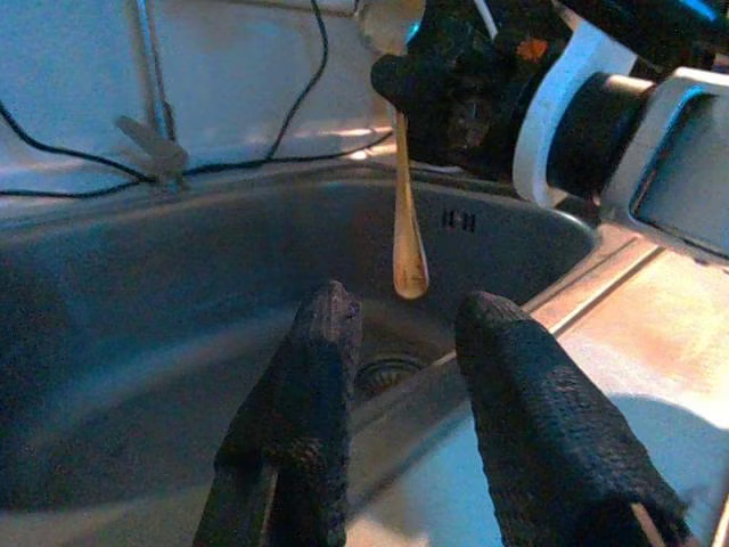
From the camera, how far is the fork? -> can't see any fork
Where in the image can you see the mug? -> not found
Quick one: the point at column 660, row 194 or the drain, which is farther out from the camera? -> the drain
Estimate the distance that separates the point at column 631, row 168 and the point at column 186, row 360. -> about 46.5 cm
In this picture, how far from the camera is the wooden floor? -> no wooden floor in this image
